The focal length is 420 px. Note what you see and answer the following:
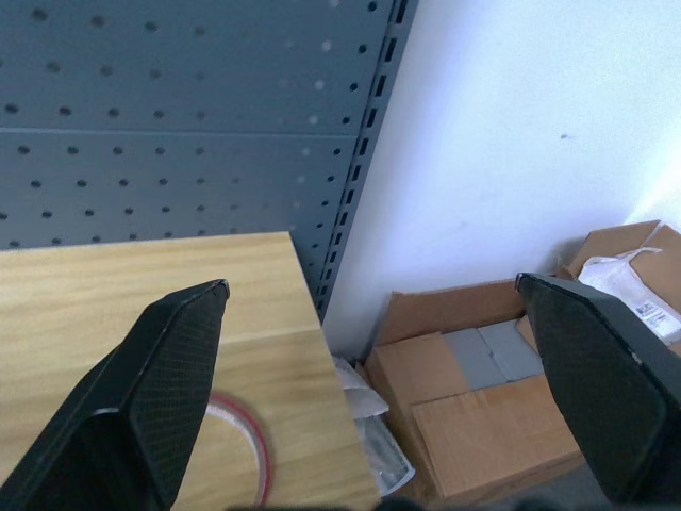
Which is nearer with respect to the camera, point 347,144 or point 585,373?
point 585,373

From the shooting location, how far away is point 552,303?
0.295ft

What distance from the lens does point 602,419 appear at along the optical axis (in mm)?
72

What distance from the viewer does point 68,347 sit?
9.78 inches

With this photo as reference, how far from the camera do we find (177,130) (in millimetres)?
266

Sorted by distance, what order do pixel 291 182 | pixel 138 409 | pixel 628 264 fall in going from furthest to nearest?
1. pixel 628 264
2. pixel 291 182
3. pixel 138 409

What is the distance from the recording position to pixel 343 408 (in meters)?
0.257

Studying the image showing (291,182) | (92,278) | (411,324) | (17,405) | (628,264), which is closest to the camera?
(17,405)

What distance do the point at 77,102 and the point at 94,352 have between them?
14.5 cm

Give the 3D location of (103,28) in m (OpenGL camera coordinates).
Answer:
(-0.118, 0.116, -0.210)

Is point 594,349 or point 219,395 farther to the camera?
point 219,395

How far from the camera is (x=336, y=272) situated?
452 mm

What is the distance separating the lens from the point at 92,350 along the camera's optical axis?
0.251 m

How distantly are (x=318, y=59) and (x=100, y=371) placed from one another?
0.786 ft

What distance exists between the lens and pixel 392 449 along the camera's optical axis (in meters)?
0.660

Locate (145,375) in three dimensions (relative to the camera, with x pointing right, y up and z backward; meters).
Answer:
(-0.029, -0.018, -0.064)

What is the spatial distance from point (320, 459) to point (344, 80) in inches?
9.11

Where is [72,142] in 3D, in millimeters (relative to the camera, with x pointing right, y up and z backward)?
(-159, 69, -252)

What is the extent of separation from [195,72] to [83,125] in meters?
0.074

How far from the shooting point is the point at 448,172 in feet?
1.552

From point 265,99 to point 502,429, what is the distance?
64.0 cm

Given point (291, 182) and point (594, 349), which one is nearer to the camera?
point (594, 349)

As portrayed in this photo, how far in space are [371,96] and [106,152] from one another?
179 mm
